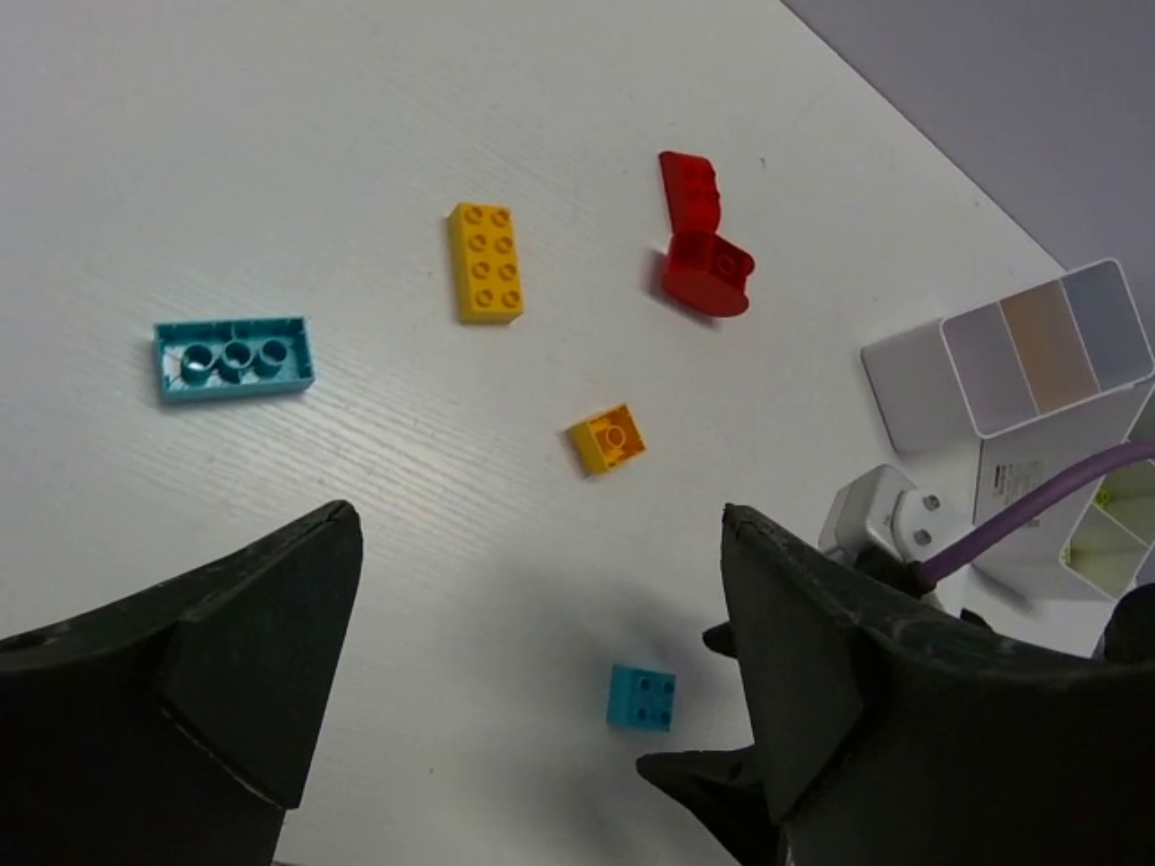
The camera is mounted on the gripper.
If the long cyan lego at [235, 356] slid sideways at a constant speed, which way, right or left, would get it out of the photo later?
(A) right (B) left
A
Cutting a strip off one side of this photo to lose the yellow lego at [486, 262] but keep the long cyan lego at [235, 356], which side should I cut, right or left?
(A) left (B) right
B
